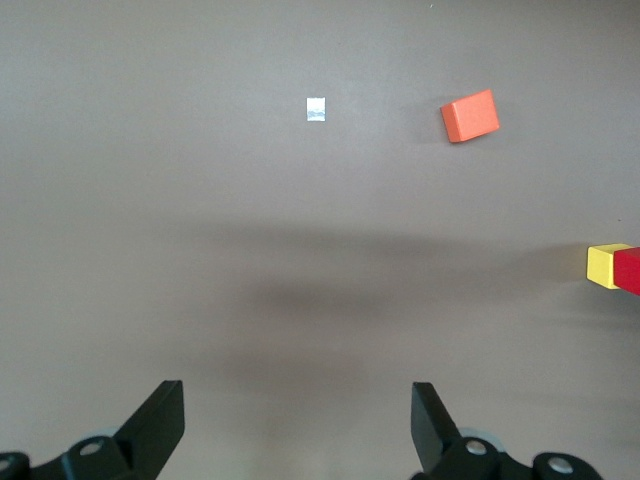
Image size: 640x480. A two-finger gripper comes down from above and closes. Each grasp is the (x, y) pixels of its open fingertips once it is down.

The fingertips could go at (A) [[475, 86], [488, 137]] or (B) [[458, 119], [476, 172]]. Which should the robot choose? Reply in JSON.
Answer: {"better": "A", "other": "finger_hits_object"}

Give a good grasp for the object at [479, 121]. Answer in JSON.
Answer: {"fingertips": [[458, 91], [474, 143]]}

